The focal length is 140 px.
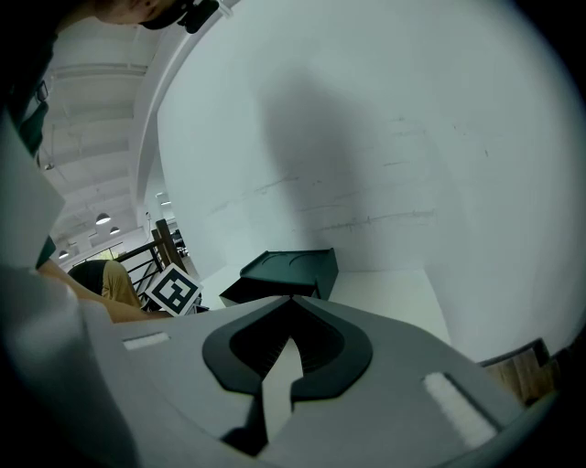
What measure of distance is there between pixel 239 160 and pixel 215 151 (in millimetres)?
145

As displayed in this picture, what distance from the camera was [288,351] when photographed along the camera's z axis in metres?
0.219

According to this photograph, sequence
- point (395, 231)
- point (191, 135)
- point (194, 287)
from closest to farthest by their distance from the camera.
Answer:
point (194, 287) → point (395, 231) → point (191, 135)

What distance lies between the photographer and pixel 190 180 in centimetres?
58.9

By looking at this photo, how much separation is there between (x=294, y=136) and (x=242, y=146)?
0.610ft

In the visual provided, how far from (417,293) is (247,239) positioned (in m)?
0.536

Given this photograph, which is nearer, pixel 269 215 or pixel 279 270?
pixel 279 270

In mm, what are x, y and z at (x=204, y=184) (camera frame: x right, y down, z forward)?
(-398, -207, 538)

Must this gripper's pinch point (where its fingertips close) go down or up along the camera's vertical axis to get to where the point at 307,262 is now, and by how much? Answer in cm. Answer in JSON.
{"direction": "down", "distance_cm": 3.1}

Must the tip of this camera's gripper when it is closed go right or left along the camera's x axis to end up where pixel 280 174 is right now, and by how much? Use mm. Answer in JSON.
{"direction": "left", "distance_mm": 29}

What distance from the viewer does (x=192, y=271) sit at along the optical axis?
3160 millimetres

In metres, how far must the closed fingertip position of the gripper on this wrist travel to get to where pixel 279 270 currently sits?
0.255

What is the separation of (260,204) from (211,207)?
0.293m

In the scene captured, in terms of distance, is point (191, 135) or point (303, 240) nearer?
point (303, 240)

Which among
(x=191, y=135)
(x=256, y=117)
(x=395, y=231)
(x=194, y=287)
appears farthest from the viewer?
(x=191, y=135)

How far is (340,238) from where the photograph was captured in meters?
0.346

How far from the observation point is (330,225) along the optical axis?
1.136 ft

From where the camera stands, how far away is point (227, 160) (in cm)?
43.2

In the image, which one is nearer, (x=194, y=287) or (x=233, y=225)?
(x=194, y=287)

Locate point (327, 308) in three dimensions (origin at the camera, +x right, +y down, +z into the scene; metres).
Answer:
(0.022, 0.052, 0.082)

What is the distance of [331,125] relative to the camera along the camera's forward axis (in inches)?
10.28

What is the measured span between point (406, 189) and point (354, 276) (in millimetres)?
246

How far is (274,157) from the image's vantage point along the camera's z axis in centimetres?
35.3

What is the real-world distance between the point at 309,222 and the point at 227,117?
460 mm

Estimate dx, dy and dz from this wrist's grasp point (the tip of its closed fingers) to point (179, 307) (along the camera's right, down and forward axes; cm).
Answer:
(-15.5, 5.7, 4.2)

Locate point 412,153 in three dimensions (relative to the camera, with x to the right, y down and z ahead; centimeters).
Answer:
(24.0, -15.7, 20.6)

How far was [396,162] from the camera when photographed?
9.00 inches
